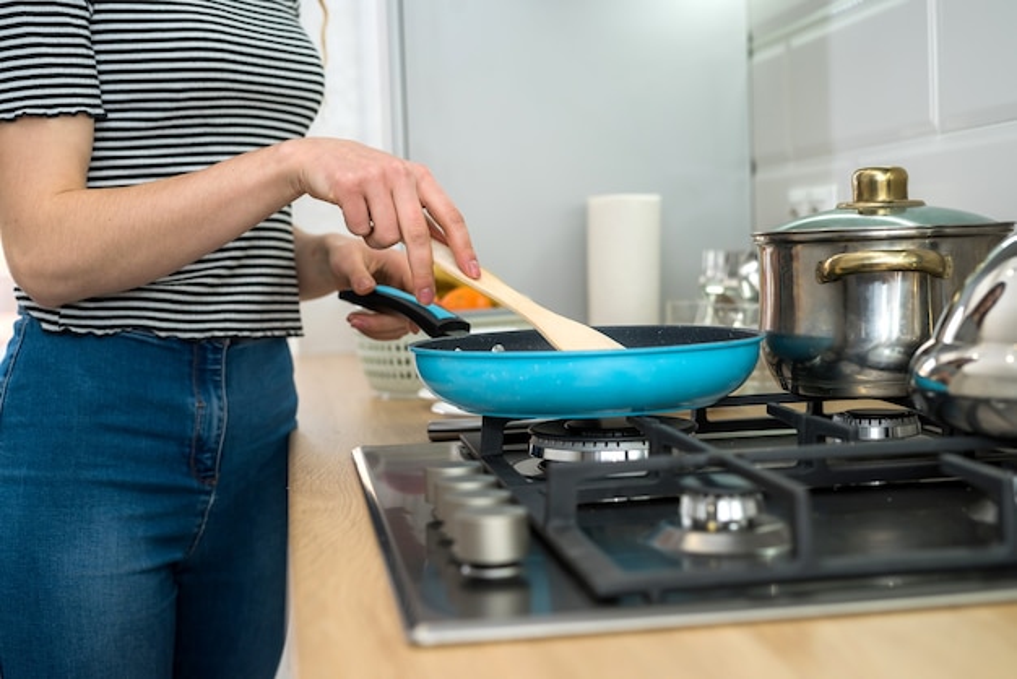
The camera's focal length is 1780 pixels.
does the pot lid at column 882, row 207 sit closer to the lens than the white basket at column 400, row 361 does
True or false?
=> true
Is the paper towel roll less than 1 m away from where the picture was taken? True or false?
=> false
I want to know how far point column 77, row 411 is from the camera. I need it in metres. Number only.
=> 1.59
Given 2.7 m, is the wooden spatula nearer the camera than that? True or false?
=> true
In terms of distance to the camera, which is greater: point column 804, row 363 or point column 613, row 257?
=> point column 613, row 257
Would you say point column 816, row 143 is behind the stainless steel pot at column 865, row 288, depth-wise, from the camera's view? True or false?
=> true
What's the depth of the blue frying pan in this frame, in metres? Number only.
=> 1.33
